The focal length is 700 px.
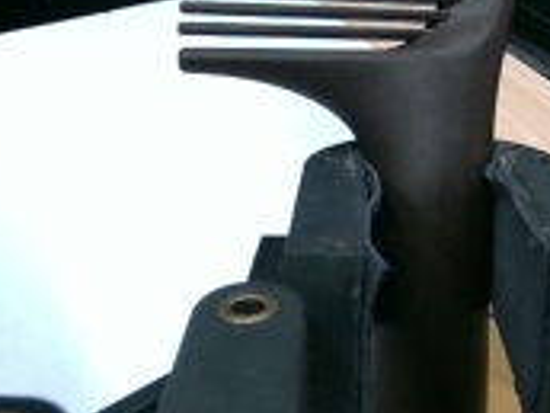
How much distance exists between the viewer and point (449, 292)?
0.290 feet

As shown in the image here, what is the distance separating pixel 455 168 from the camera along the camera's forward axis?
0.274 ft

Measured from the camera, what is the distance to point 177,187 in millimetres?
309

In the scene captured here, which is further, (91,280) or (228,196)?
(228,196)

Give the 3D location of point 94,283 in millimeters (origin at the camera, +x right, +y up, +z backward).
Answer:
(-65, -28, -270)

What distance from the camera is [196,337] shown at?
0.066 m

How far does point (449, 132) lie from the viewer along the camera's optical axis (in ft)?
0.266

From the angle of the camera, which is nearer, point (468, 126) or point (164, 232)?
point (468, 126)

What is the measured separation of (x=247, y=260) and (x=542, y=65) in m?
1.525

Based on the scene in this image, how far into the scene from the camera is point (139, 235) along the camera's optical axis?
0.288 metres

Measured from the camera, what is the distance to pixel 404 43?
0.262ft

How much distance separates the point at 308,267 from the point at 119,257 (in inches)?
8.56

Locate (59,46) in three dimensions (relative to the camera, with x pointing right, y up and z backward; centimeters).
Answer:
(-11.6, 8.8, -39.2)

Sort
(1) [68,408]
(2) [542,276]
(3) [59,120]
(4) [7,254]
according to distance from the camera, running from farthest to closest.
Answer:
(3) [59,120] > (4) [7,254] > (1) [68,408] > (2) [542,276]

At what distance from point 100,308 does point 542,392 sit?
209 mm

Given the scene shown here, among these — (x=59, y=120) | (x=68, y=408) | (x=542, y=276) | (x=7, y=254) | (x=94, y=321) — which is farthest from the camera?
(x=59, y=120)

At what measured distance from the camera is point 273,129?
0.340m

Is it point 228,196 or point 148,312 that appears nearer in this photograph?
point 148,312

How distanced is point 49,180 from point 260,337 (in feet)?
0.871

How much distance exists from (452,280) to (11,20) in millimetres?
416

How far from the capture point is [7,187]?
309mm

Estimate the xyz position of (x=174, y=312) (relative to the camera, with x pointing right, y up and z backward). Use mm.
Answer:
(-35, -38, -260)

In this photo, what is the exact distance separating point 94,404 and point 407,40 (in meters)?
0.188
